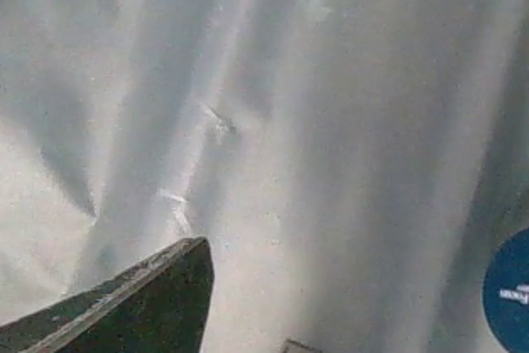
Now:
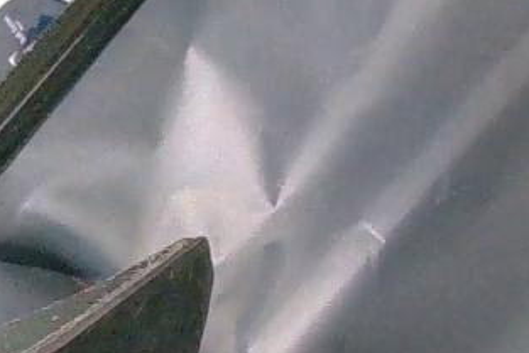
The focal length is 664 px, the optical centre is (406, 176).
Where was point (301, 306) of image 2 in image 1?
hidden
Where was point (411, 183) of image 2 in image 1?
[190, 135]
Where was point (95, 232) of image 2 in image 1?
out of view
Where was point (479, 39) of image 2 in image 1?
out of view
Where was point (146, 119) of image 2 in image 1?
out of view
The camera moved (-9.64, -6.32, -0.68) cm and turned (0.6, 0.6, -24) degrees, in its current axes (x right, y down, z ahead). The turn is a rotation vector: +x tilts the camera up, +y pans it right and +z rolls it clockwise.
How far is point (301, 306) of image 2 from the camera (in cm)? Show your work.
Same point in image 1: hidden, so can't triangulate
Depth ≈ 32.9 cm
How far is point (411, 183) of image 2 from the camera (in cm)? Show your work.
Same point in image 1: (190, 135)
Lens distortion: small
With the camera's turn undone = (190, 135) rotated by (-0.6, -0.6, 24) degrees = (217, 56)
Parallax in x = 217 - 411 = -194 px
Pixels from centre = 217 - 406 = -189 px
Depth = (focal length × move right - pixels from centre × move ahead) / parallax = (664 × (-9.64) - (-189) × (-0.68)) / (-194) = (-6400.96 - 128.52) / (-194) = -6529.48 / (-194) = 33.7 cm
